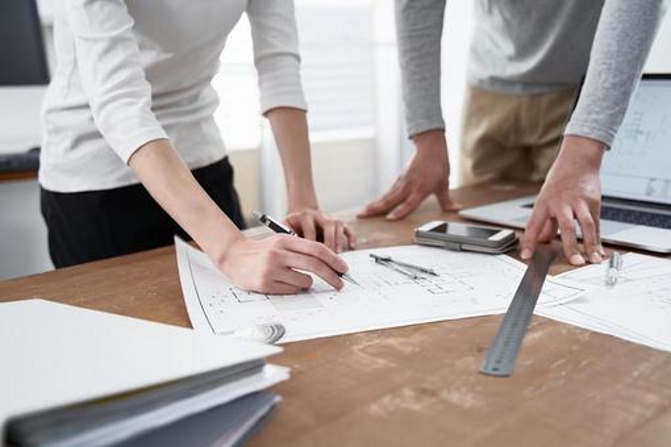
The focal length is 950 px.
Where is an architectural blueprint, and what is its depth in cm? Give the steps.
Location: (365, 299)
Endpoints: (187, 303), (578, 287)
Size in pixels = √((578 - 187)² + (303 - 287)²) = 391 px
True size ≈ 47.7 cm
Distance from the camera = focal length × true size / size in pixels = 950 × 47.7 / 391 = 115.9 cm
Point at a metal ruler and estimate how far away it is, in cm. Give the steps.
Location: (517, 317)
Endpoints: (492, 375), (547, 249)
Size in pixels = √((547 - 492)² + (375 - 249)²) = 137 px
True size ≈ 15.6 cm
Distance from the camera = focal length × true size / size in pixels = 950 × 15.6 / 137 = 108.2 cm
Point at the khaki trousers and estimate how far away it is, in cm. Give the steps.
Location: (511, 134)
Endpoints: (461, 158), (572, 100)
Size in pixels = √((572 - 461)² + (158 - 100)²) = 125 px
True size ≈ 25.5 cm
Distance from the camera = focal length × true size / size in pixels = 950 × 25.5 / 125 = 193.8 cm
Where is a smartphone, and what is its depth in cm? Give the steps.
Location: (463, 234)
Endpoints: (415, 232), (516, 238)
Size in pixels = √((516 - 415)² + (238 - 232)²) = 101 px
True size ≈ 14.7 cm
Distance from the camera = focal length × true size / size in pixels = 950 × 14.7 / 101 = 138.3 cm
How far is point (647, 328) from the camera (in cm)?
104.8
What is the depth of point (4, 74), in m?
2.369
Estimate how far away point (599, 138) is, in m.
1.373
